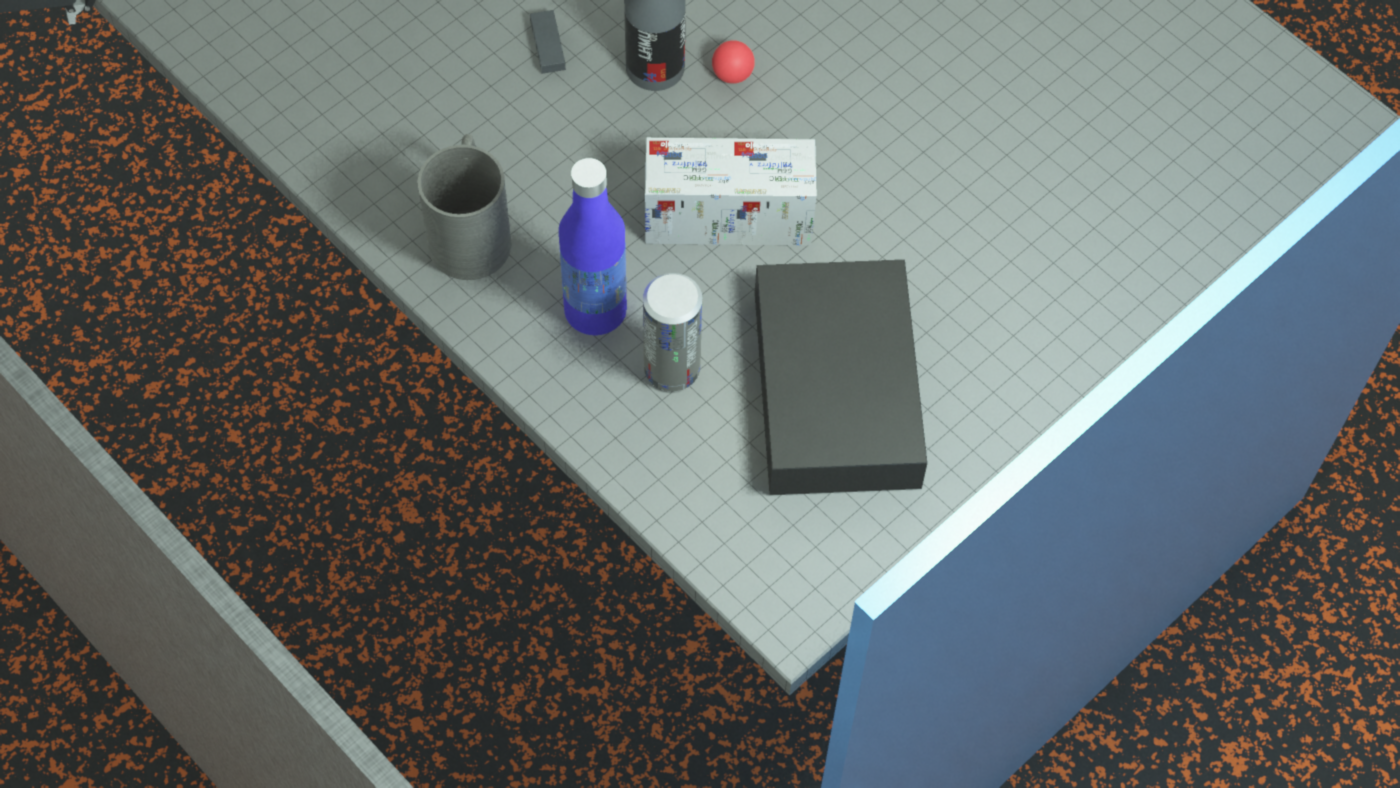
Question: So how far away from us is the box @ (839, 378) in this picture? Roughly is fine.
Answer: Approximately 213cm.

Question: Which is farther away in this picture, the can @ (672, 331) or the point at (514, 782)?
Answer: The farther one is the point at (514, 782).

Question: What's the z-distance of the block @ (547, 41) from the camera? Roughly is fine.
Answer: Roughly 236cm from the viewpoint.

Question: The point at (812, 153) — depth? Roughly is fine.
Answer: I'd estimate 221cm.

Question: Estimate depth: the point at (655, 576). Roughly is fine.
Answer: Around 291cm.

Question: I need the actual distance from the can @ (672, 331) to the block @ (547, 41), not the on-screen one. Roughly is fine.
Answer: Just about 43cm.

